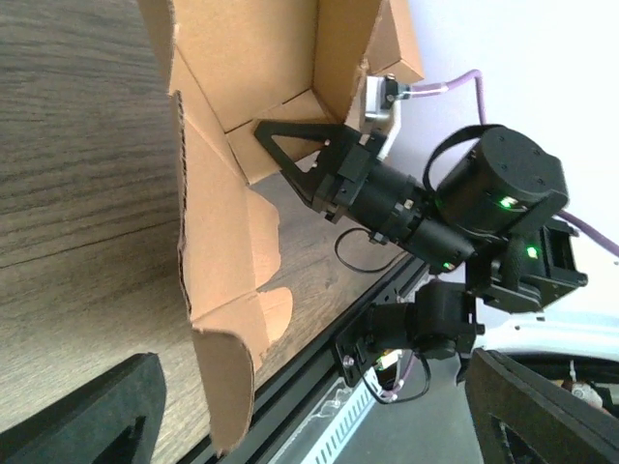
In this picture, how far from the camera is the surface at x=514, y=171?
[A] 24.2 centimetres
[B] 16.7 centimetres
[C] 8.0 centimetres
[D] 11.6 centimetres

A

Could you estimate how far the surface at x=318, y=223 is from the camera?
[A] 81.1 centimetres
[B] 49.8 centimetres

B

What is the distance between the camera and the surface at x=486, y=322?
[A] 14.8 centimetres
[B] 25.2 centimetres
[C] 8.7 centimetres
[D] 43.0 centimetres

D

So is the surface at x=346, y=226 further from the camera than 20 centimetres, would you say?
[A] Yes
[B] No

A

